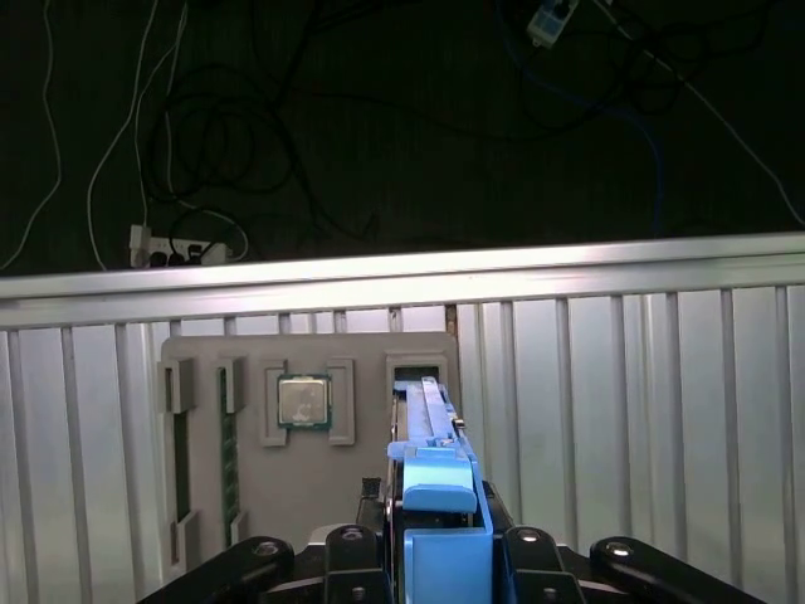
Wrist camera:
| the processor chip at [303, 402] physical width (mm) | 35 |
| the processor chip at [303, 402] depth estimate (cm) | 33.9 |
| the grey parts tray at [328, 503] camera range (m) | 0.353 |
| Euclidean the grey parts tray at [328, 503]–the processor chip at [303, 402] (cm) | 7.8 |
